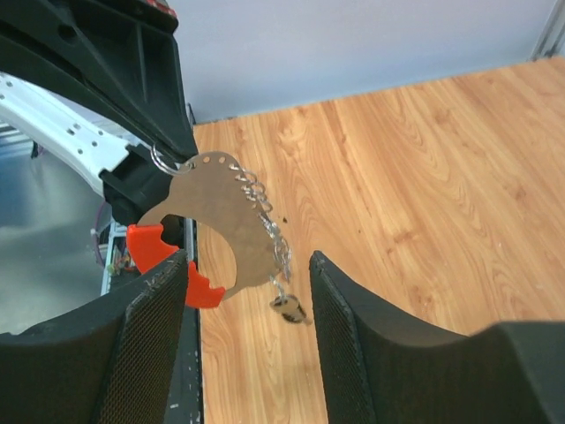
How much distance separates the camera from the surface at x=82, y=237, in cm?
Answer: 56.3 cm
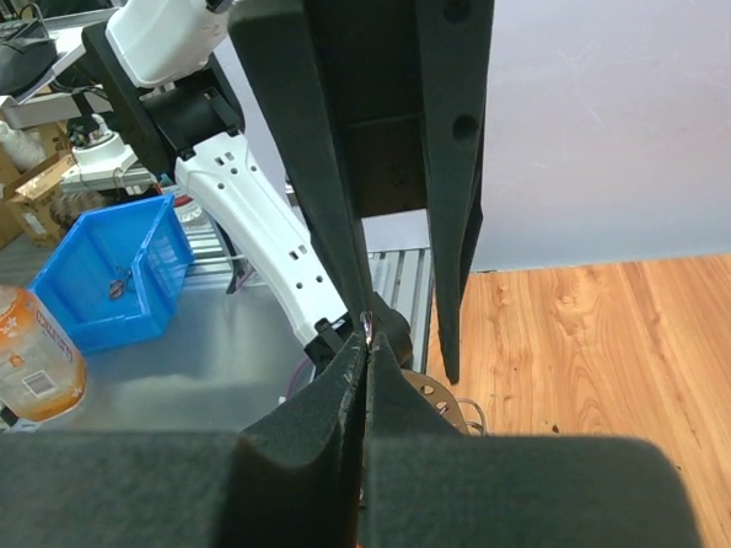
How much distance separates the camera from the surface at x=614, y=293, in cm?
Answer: 62.3 cm
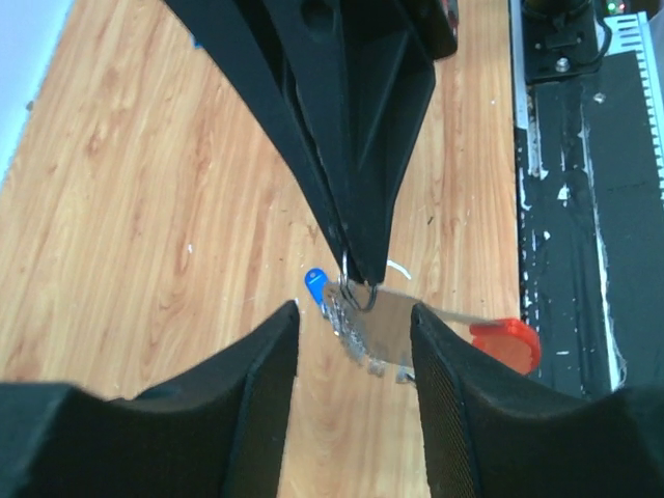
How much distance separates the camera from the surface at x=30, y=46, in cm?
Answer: 75.0 cm
